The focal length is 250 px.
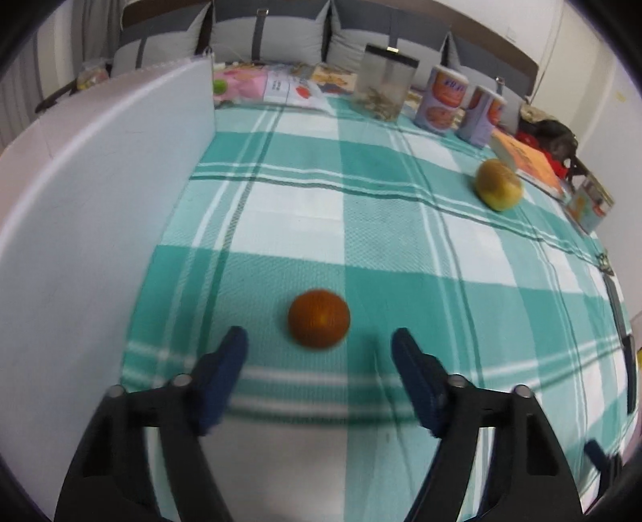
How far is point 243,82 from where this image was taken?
26.6 centimetres

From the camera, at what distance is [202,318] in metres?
0.127

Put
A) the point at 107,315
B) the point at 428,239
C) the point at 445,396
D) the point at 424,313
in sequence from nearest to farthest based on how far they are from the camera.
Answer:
the point at 445,396
the point at 107,315
the point at 424,313
the point at 428,239

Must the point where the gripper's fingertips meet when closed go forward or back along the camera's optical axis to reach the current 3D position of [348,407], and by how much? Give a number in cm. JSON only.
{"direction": "back", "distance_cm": 2.0}

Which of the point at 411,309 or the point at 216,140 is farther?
the point at 216,140

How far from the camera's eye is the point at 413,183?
228 millimetres

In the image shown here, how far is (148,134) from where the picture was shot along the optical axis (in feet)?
0.364

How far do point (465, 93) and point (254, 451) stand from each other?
48.6 centimetres

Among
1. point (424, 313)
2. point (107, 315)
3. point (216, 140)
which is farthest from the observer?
point (216, 140)

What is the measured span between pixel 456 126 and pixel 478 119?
73 millimetres

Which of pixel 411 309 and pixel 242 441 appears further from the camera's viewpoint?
pixel 411 309

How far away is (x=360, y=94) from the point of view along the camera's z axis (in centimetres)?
31.2

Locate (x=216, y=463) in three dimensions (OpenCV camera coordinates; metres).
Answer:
(-0.050, 0.097, 0.084)

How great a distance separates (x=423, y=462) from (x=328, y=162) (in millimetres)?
251

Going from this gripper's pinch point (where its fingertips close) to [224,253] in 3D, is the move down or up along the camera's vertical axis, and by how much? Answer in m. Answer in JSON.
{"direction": "up", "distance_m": 0.043}

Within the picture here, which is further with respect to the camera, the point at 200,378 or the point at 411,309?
the point at 411,309

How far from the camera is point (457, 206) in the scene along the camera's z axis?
0.729ft

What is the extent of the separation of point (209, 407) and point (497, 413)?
96 mm

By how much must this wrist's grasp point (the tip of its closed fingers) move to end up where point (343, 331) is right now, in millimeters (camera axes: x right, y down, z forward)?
(12, -3, -15)

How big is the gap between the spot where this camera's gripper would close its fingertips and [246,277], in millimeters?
53

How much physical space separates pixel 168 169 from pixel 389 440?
22.4 centimetres

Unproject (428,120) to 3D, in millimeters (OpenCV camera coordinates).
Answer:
(179, -235, 323)

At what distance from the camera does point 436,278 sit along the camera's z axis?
165 millimetres

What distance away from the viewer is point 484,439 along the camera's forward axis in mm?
100

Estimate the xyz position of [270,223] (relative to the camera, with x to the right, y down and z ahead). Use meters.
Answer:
(-0.034, -0.030, 0.173)

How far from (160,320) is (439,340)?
6.70 inches

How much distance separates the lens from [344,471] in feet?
0.297
